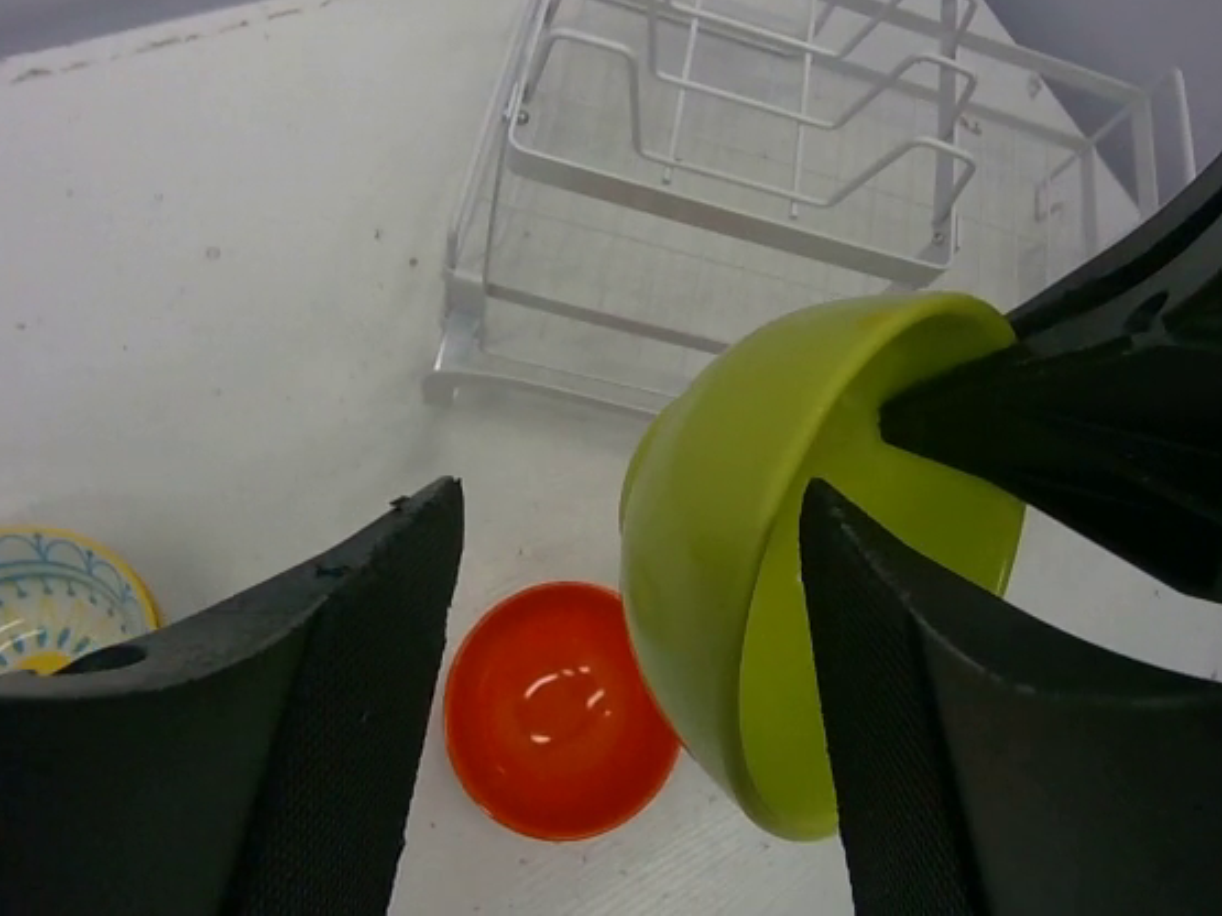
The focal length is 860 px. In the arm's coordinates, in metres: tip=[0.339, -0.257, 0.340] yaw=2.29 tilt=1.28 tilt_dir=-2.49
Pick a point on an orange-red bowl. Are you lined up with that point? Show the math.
Orange-red bowl: at (547, 707)
Going straight down, the gripper lands at: (495, 697)
Gap right in the picture ≈ 0.026 m
Gap up in the picture ≈ -0.003 m
Picture right, in the arm's axes = (cos(yaw), sin(yaw)) = (cos(2.29), sin(2.29)) = (-0.659, 0.752)
Picture up, in the arm's axes = (-sin(yaw), cos(yaw)) = (-0.752, -0.659)
Move = gap right × picture right + gap up × picture up = 0.026 × (-0.659, 0.752) + (-0.003) × (-0.752, -0.659) = (-0.015, 0.022) m
New position = tip + move = (0.339, -0.257) + (-0.015, 0.022) = (0.324, -0.235) m
Distance to move = √((-0.015)² + 0.022²) = 0.027 m
Lined up (within 0.02 m)? 0.027 ≥ 0.02, so no
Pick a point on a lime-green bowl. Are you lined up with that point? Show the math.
Lime-green bowl: at (712, 520)
Going straight down, the gripper lands at: (495, 697)
Gap right in the picture ≈ 0.013 m
Gap up in the picture ≈ 0.001 m
Picture right, in the arm's axes = (cos(yaw), sin(yaw)) = (cos(2.29), sin(2.29)) = (-0.659, 0.752)
Picture up, in the arm's axes = (-sin(yaw), cos(yaw)) = (-0.752, -0.659)
Move = gap right × picture right + gap up × picture up = 0.013 × (-0.659, 0.752) + 0.001 × (-0.752, -0.659) = (-0.009, 0.009) m
New position = tip + move = (0.339, -0.257) + (-0.009, 0.009) = (0.330, -0.248) m
Distance to move = √((-0.009)² + 0.009²) = 0.013 m
Lined up (within 0.02 m)? 0.013 < 0.02, so yes
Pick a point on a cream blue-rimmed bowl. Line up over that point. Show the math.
Cream blue-rimmed bowl: at (29, 597)
Going straight down, the gripper lands at: (495, 697)
Gap right in the picture ≈ -0.206 m
Gap up in the picture ≈ 0.035 m
Picture right, in the arm's axes = (cos(yaw), sin(yaw)) = (cos(2.29), sin(2.29)) = (-0.659, 0.752)
Picture up, in the arm's axes = (-sin(yaw), cos(yaw)) = (-0.752, -0.659)
Move = gap right × picture right + gap up × picture up = -0.206 × (-0.659, 0.752) + 0.035 × (-0.752, -0.659) = (0.109, -0.178) m
New position = tip + move = (0.339, -0.257) + (0.109, -0.178) = (0.448, -0.435) m
Distance to move = √(0.109² + (-0.178)²) = 0.209 m
Lined up before the move (within 0.02 m)? 0.209 ≥ 0.02, so no
